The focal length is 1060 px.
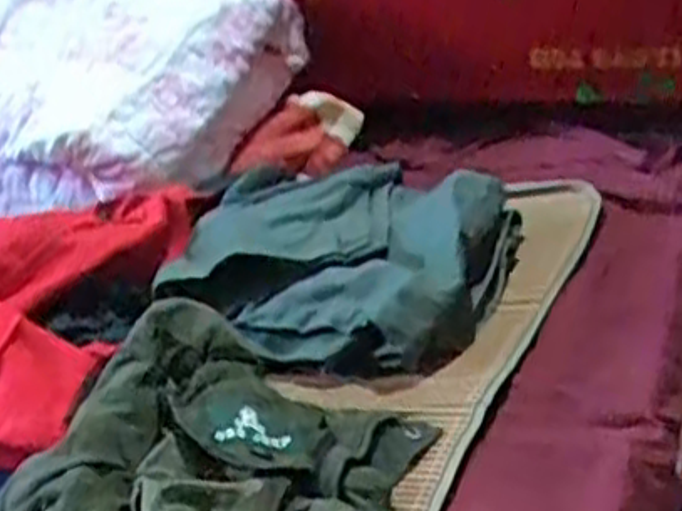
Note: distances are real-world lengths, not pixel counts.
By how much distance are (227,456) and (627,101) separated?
27.00 inches

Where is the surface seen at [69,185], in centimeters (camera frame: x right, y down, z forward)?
(-27.2, -7.1, 106.1)

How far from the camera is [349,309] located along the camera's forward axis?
31.29 inches

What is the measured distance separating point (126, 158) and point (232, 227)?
159 millimetres

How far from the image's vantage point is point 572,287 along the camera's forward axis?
892 mm

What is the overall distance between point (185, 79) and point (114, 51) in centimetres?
10.1

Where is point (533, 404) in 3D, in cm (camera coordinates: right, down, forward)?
(13.2, 10.2, 72.2)

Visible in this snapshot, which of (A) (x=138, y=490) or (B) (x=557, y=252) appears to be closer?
(A) (x=138, y=490)

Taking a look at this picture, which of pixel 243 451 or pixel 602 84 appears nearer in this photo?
pixel 243 451

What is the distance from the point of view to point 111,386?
693 mm

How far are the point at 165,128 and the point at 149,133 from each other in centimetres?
1.6

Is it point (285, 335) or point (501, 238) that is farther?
point (501, 238)

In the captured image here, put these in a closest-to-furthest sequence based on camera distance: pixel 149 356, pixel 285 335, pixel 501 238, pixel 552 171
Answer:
pixel 149 356 < pixel 285 335 < pixel 501 238 < pixel 552 171

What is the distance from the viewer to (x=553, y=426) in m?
0.700

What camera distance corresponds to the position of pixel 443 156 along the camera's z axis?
114.2cm

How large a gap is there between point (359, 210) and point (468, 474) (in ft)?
1.133

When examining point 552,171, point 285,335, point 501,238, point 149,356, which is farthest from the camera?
point 552,171

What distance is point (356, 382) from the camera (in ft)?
2.546

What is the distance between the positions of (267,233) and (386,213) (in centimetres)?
10.8

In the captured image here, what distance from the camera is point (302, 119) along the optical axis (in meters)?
1.177

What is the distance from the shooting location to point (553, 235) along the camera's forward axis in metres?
0.955

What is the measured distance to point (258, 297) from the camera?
871 mm

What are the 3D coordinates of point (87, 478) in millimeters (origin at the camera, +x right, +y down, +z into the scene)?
(-153, 135, 639)
